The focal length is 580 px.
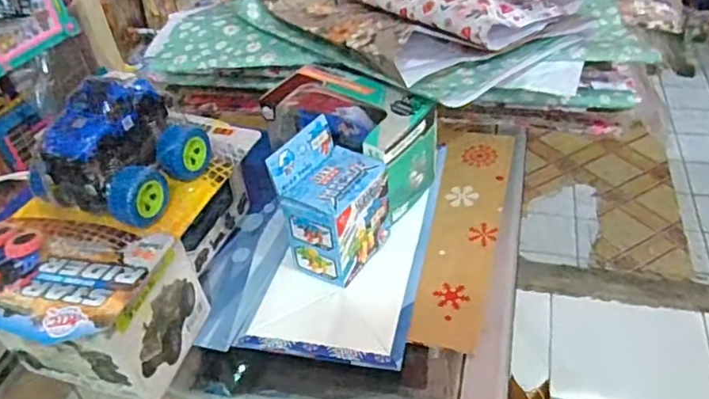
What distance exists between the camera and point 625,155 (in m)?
2.239

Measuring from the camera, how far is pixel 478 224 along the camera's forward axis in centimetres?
49.2

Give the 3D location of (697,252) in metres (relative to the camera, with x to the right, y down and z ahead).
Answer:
(1.091, 0.171, 1.880)

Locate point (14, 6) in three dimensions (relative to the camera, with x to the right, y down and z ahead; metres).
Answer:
(-0.756, -0.429, 1.254)

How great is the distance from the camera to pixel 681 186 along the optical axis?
2103mm

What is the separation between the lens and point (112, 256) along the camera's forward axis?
0.359 meters

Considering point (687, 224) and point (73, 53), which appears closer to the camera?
point (73, 53)

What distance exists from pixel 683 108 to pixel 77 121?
2.671m

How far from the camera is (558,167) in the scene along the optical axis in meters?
2.156

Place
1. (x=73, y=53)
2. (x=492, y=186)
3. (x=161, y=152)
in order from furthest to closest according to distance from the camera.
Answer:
(x=73, y=53) > (x=492, y=186) > (x=161, y=152)

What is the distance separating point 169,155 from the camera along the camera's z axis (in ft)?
1.286

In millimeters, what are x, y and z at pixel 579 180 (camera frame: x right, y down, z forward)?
(819, -68, 2138)

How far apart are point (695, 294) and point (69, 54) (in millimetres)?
1865

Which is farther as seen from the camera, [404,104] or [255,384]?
[255,384]

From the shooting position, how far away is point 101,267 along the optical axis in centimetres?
35.4

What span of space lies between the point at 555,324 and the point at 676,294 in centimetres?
36.2

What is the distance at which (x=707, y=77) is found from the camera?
7.990ft

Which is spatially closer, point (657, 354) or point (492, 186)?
point (492, 186)

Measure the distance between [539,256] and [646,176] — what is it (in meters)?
0.593

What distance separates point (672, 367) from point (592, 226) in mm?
515

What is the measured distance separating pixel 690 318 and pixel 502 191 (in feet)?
4.641

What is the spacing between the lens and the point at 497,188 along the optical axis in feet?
1.721

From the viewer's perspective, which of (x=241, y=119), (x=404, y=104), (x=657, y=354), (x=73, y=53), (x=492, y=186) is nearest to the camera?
(x=404, y=104)
